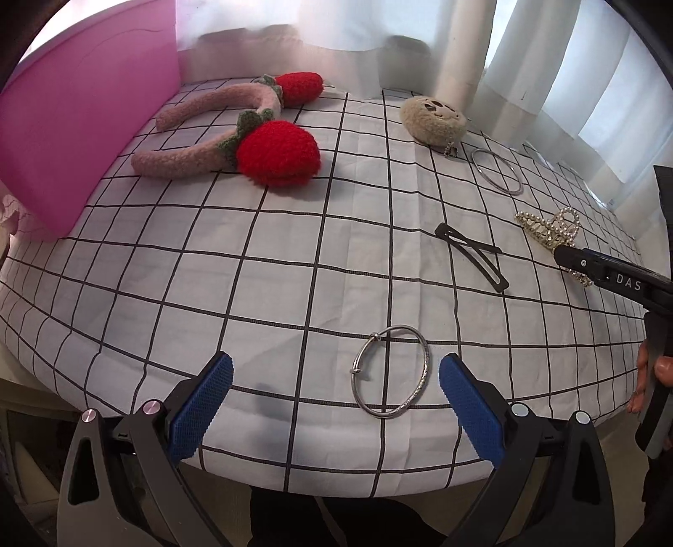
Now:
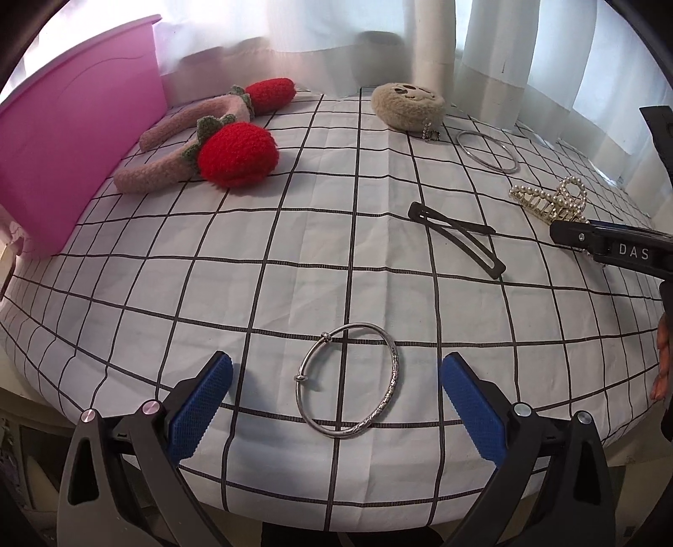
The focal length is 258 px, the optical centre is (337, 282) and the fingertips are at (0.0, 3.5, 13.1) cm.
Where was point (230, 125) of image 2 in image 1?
[272, 122]
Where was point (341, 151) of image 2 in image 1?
[373, 160]
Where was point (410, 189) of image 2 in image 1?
[435, 207]
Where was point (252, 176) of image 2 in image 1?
[297, 179]
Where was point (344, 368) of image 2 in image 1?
[388, 362]
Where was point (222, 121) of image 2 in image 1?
[262, 115]
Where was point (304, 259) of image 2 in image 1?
[351, 266]
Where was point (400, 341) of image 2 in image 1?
[430, 340]
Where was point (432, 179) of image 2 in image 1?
[452, 197]
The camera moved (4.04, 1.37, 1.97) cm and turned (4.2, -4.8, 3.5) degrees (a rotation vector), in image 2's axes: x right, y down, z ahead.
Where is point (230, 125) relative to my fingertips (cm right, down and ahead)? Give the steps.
Match in image 1: (272, 122)
Lens distortion: too large to triangulate
Estimated depth ≈ 16.1 cm
Right of the camera ≈ -8.3 cm
Down from the camera ≈ -12.2 cm
From the fingertips = (right, down, depth) − fingertips = (-8.3, -12.2, 16.1) − (0.0, 3.5, 13.1) = (-8.3, -15.7, 3.0) cm
Between the fingers? no
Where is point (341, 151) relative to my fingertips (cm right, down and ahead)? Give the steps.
Match in image 1: (373, 160)
Lens distortion: small
Corrected for the turn = (373, 160) rotated by (-4.2, 4.8, -3.5) degrees = (387, 178)
Shift in x = 387 − 341 = 46 px
Pixels from centre = 387 − 337 = 50 px
Depth = (focal length × move right − pixels from centre × move ahead) / shift = (258 × 4.04 − 50 × 1.97) / 46 = (1042.32 − 98.5) / 46 = 943.82 / 46 = 20.5 cm
Right of the camera ≈ 0.3 cm
Down from the camera ≈ -11.5 cm
From the fingertips = (right, down, depth) − fingertips = (0.3, -11.5, 20.5) − (0.0, 3.5, 13.1) = (0.3, -15.0, 7.4) cm
Between the fingers? no
